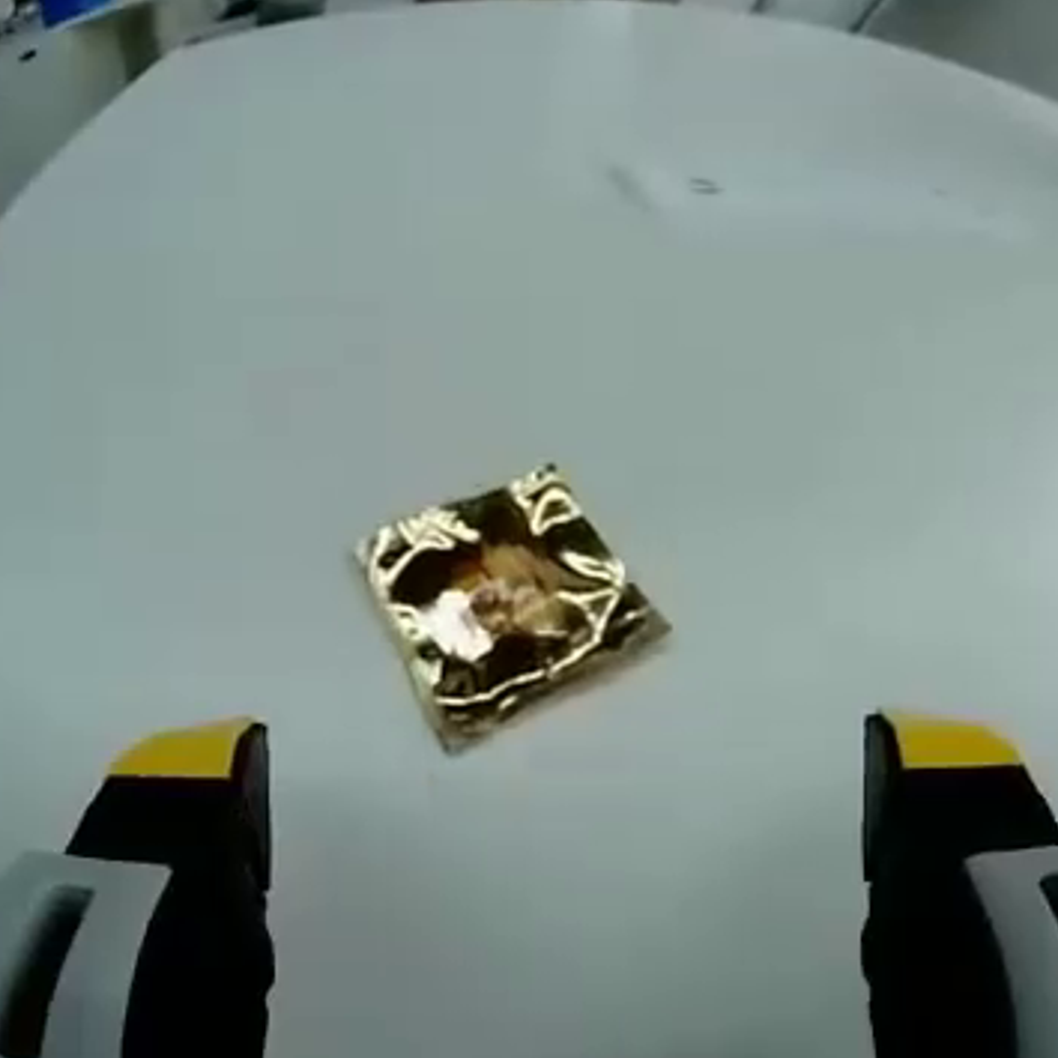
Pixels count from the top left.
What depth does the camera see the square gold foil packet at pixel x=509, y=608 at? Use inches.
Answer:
6.3in
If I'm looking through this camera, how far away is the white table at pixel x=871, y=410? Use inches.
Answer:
8.3in
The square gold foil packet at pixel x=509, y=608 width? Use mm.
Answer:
61mm
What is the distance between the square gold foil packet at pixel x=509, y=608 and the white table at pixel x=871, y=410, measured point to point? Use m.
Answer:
0.149m
